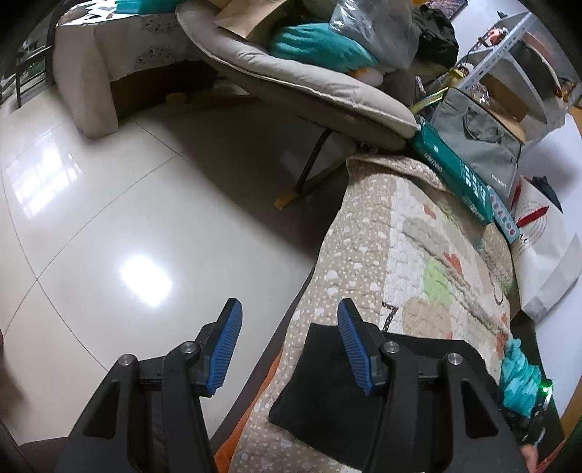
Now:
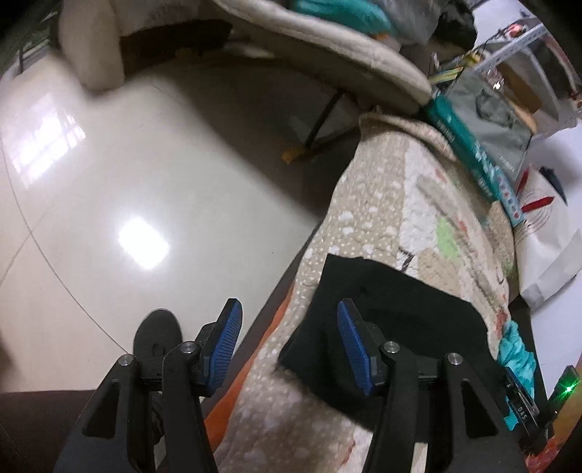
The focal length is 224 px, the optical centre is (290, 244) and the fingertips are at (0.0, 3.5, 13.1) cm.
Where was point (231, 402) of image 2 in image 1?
[232, 447]
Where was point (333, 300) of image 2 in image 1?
[315, 364]
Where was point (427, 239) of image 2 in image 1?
[413, 287]
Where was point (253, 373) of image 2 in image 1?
[250, 423]
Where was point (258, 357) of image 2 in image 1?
[253, 410]
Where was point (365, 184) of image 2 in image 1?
[350, 239]
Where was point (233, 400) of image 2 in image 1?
[233, 445]
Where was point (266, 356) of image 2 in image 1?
[260, 409]
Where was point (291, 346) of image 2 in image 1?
[282, 401]
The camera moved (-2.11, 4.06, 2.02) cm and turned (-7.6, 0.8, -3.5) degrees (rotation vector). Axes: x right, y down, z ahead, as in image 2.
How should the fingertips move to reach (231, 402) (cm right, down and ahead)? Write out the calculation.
In image 1: (232, 447)
Lens distortion: too large to triangulate
Depth by eye ≈ 16.4 cm
Right of the camera ≈ -5.4 cm
Down from the camera ≈ 14.6 cm
Offset = (right, down, depth) − fingertips = (-5.4, 14.6, 16.4) − (0.0, 3.5, 13.1) = (-5.4, 11.1, 3.3) cm
Between the fingers? no
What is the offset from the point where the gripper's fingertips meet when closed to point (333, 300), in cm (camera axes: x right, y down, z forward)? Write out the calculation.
In image 1: (315, 364)
Lens distortion: large, but it mostly cancels out here
Corrected for the turn = (315, 364) rotated by (7.6, -0.8, 3.5) degrees = (304, 329)
Shift in x = 304 − 333 = -29 px
Pixels from centre = 304 − 290 = 14 px
Depth = (focal length × move right − pixels from centre × move ahead) ÷ shift = (224 × (-2.11) − 14 × 2.02) ÷ (-29) = (-472.64 − 28.28) ÷ (-29) = -500.92 ÷ (-29) = 17.3 cm
Right of the camera = (x − centre x) × depth ÷ focal length = (333 − 290) × 17.3 ÷ 224 = 3.3 cm
Down from the camera = (y − centre y) × depth ÷ focal length = (300 − 244) × 17.3 ÷ 224 = 4.3 cm
Offset = (right, down, depth) − fingertips = (3.3, 4.3, 17.3) − (0.0, 3.5, 13.1) = (3.3, 0.8, 4.2) cm
Between the fingers? no
